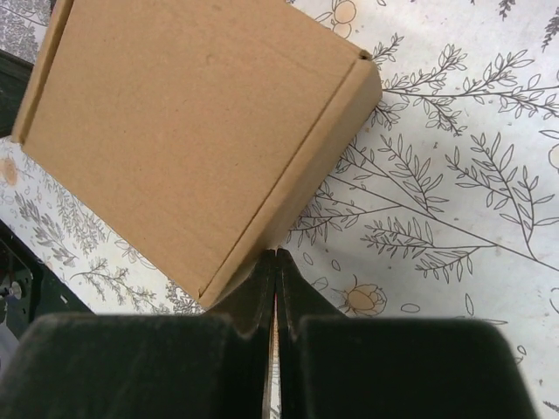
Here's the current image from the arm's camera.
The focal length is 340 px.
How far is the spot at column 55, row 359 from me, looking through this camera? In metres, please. 0.031
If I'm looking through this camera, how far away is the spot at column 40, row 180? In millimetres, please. 307
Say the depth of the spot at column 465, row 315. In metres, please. 0.145
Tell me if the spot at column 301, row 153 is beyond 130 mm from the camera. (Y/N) N.
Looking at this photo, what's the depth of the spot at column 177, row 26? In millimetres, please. 110
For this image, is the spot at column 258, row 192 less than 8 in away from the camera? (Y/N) Y.
